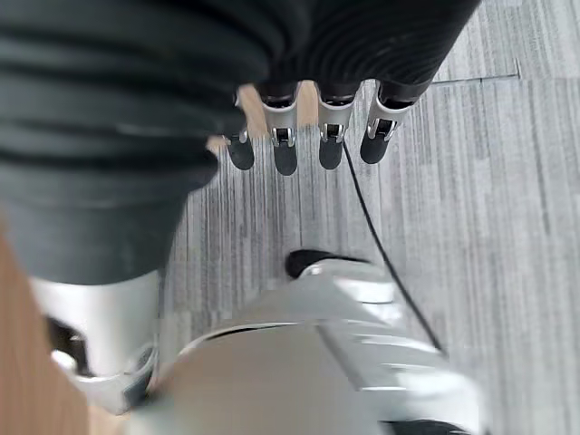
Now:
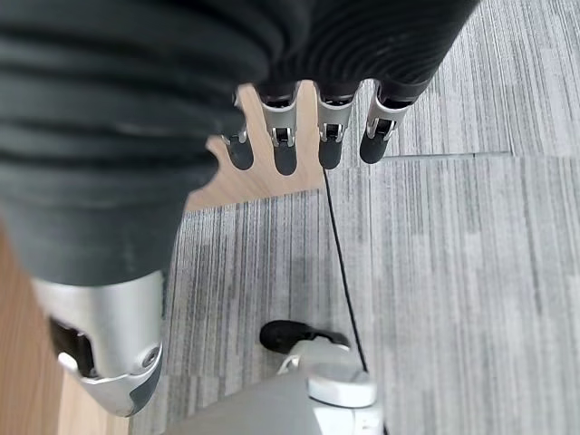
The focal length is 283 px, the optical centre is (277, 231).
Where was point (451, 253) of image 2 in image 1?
[460, 180]
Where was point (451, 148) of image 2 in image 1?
[458, 73]
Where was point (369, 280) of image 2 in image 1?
[378, 212]
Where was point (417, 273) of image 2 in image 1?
[426, 202]
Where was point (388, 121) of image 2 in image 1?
on the gripper
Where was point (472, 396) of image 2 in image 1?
[481, 314]
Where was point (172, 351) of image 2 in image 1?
[191, 289]
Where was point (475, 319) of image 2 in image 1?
[483, 242]
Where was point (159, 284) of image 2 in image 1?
on the gripper
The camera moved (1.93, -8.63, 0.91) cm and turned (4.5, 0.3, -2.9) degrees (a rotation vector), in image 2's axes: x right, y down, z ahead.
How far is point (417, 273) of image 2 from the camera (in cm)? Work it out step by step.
In image 1: (426, 202)
Lens distortion: small
With the camera's turn undone = (426, 202) rotated by (-4.5, -0.3, 2.9) degrees = (424, 232)
Shift in y = 232 - 273 = -41 px
Pixels from centre = 232 - 231 = 1 px
Depth = (focal length * move down - pixels from centre * move ahead) / shift = (283 * (-8.63) - 1 * 0.91) / (-41) = (-2442.29 - 0.91) / (-41) = -2443.2 / (-41) = 59.6 cm
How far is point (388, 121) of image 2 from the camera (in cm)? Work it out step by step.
In image 1: it moves with the camera, so can't triangulate
Estimated depth ~ 14.3 cm
